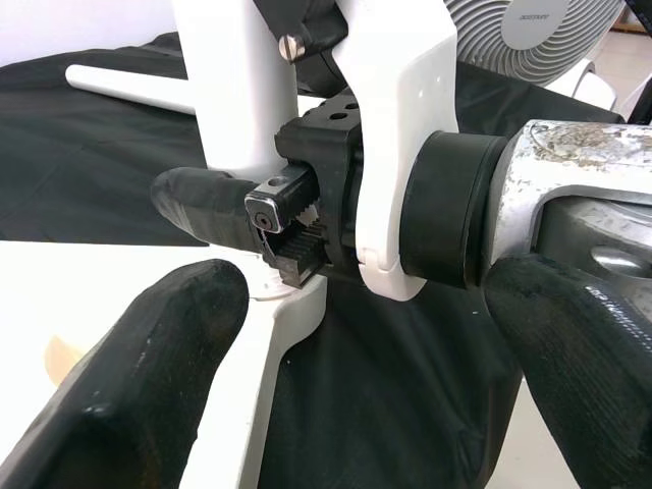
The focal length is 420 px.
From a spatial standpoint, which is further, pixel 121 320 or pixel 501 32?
pixel 501 32

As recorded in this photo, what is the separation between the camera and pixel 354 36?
10.1cm

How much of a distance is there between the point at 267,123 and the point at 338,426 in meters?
0.127

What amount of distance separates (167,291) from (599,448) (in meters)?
0.075

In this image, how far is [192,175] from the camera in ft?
0.525

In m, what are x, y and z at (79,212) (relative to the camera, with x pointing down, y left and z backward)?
(-0.020, 0.163, -0.273)

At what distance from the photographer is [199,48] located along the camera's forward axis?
141 millimetres

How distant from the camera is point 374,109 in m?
0.103

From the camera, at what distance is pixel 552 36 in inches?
15.28

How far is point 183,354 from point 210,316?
0.013 m

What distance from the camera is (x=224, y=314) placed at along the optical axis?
0.088 metres

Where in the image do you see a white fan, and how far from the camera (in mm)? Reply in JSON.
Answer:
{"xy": [550, 40], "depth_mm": 391}

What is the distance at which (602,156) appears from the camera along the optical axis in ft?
0.306

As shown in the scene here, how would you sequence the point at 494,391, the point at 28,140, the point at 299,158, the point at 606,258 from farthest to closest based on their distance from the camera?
the point at 28,140
the point at 494,391
the point at 299,158
the point at 606,258

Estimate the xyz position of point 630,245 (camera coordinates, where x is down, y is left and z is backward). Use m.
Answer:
(0.000, -0.061, -0.085)

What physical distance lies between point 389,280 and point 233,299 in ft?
0.154

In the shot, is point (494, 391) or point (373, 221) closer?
point (373, 221)

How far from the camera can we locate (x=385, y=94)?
100 mm
